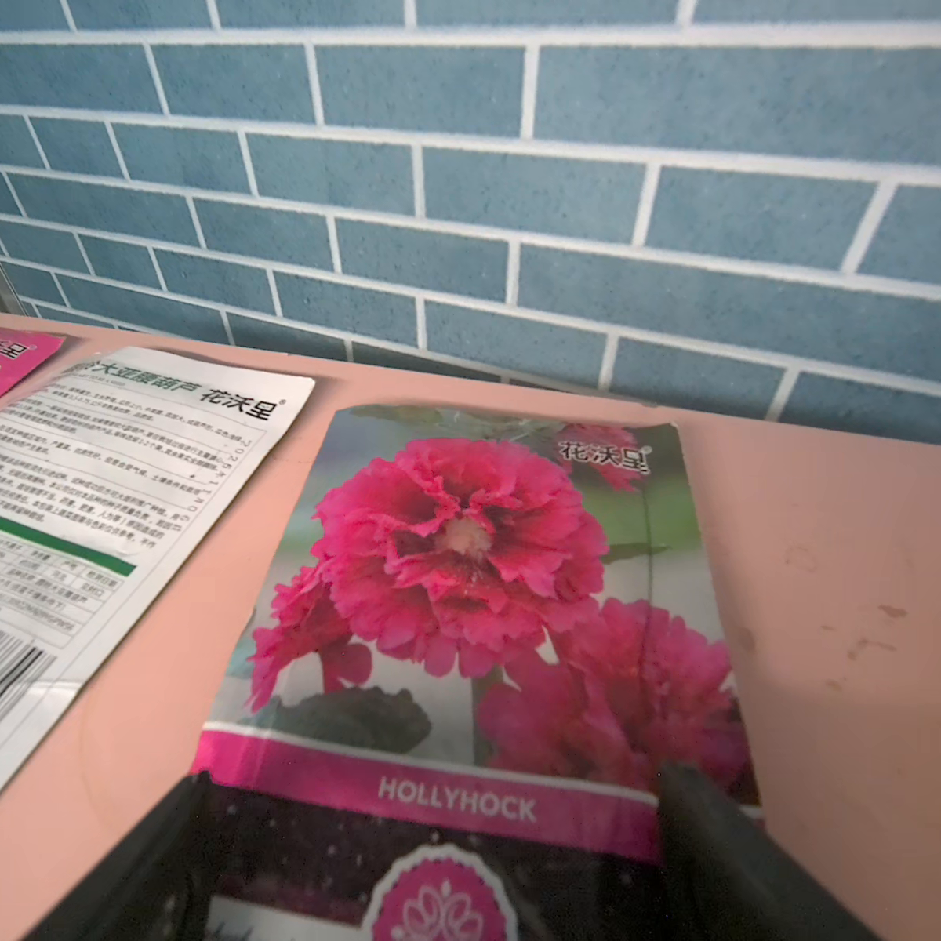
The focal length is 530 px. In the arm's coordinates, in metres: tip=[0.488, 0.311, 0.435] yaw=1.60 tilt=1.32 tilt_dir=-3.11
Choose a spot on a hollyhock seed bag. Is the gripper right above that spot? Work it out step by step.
Hollyhock seed bag: pixel (461, 554)
Going straight down, the gripper lands at: (426, 789)
Error right in the image ~ 0.010 m
Error up in the image ~ 0.052 m
Image right, in the arm's axes = (cos(yaw), sin(yaw)) = (cos(1.60), sin(1.60)) = (-0.029, 1.000)
Image up, in the arm's axes = (-sin(yaw), cos(yaw)) = (-1.000, -0.029)
Move = error right * image right + error up * image up = 0.010 * (-0.029, 1.000) + 0.052 * (-1.000, -0.029) = (-0.052, 0.008) m
Goal = tip + move = (0.488, 0.311) + (-0.052, 0.008) = (0.436, 0.319) m
Length of the move = sqrt((-0.052)**2 + 0.008**2) = 0.053 m
Lined up (within 0.02 m)? 0.053 >= 0.02, so no
